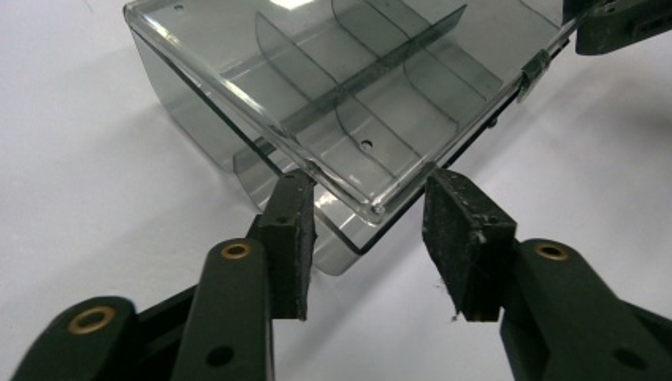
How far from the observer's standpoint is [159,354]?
61 mm

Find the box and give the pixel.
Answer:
(333, 88)

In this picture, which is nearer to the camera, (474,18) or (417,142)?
(417,142)

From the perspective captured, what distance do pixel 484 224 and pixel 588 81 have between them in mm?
253

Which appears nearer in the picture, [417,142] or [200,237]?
[200,237]

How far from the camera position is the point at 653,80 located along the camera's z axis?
0.267 meters

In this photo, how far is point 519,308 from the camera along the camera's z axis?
0.067 m

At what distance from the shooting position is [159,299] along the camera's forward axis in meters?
0.129

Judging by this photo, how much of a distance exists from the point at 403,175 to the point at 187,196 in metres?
0.101

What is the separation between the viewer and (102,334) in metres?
0.053

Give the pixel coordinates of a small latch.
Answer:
(534, 72)

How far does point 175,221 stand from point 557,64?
276 millimetres

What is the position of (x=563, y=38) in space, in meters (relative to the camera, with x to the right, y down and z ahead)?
(0.114, -0.076, 0.172)

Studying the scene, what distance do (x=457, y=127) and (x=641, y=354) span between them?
0.534 feet

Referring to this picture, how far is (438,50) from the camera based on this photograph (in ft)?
0.727

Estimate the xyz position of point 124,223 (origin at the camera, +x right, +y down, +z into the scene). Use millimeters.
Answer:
(-85, 13, 138)

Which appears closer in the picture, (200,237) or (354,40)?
(200,237)

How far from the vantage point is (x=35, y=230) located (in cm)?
13.0

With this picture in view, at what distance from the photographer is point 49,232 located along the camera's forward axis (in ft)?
0.430
